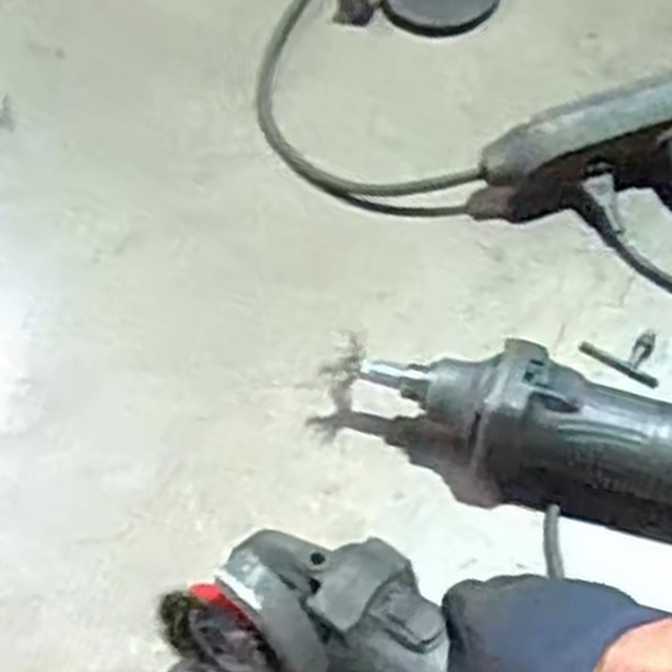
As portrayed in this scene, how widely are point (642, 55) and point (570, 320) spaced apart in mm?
257

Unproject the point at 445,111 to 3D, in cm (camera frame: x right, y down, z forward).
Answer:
(8.0, -16.1, 81.3)

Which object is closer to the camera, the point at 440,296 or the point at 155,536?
the point at 155,536

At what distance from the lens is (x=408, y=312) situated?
28.29 inches

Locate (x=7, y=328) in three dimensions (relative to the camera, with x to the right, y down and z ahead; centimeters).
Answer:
(-21.2, -0.4, 74.2)

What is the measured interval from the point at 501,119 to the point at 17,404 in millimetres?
384

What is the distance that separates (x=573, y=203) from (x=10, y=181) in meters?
0.396

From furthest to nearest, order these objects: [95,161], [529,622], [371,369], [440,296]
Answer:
[95,161]
[440,296]
[371,369]
[529,622]

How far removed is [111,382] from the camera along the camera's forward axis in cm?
71.4

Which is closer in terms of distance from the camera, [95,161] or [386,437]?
[386,437]

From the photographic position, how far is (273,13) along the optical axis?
0.873 metres

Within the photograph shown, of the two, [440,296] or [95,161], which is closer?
[440,296]

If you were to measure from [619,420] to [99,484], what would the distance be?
30.8cm

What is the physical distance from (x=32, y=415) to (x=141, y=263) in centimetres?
13.4

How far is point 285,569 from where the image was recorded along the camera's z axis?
555mm

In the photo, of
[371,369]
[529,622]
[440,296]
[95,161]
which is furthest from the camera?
[95,161]

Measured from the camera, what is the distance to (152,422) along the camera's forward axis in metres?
0.692

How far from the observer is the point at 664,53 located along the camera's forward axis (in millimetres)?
835

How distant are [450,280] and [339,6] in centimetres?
26.3

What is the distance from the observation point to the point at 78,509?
2.162 ft

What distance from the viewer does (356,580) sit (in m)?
0.547

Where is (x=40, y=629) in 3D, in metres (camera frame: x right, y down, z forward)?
(-0.166, 0.166, 0.624)

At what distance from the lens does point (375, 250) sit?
29.33 inches
